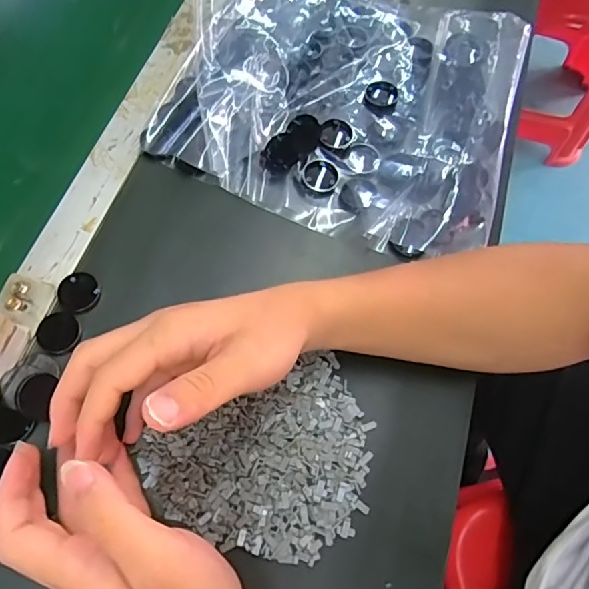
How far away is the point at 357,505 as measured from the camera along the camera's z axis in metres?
0.344

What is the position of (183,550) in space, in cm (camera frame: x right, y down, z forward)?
(-5.1, 11.5, 24.0)

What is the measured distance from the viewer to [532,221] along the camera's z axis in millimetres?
1336

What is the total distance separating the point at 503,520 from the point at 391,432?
0.987 ft

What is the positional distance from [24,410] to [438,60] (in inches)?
17.49

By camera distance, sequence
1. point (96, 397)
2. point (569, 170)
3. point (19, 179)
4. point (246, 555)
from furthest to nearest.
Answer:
point (569, 170), point (19, 179), point (246, 555), point (96, 397)

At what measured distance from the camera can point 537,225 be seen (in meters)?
1.343

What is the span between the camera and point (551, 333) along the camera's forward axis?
350 mm

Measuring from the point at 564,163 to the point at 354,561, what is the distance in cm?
122.9

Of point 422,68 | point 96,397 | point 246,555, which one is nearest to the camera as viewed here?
point 96,397

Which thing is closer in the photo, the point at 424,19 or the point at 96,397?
the point at 96,397

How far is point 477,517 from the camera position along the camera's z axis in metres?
0.612

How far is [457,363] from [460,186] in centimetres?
14.2

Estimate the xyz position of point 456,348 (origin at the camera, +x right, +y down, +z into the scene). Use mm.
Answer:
(105, 34, 349)

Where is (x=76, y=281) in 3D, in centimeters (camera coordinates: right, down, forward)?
(-16.3, -1.0, 37.7)

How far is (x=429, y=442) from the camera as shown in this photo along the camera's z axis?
1.204 ft

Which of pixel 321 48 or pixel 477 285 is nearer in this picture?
pixel 477 285

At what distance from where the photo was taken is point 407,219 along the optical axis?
0.415 meters

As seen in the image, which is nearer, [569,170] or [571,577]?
[571,577]

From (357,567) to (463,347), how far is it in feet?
0.498

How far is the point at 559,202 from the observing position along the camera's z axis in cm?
131.5

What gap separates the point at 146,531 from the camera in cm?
23.5

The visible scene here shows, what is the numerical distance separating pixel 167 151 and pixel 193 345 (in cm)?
20.9
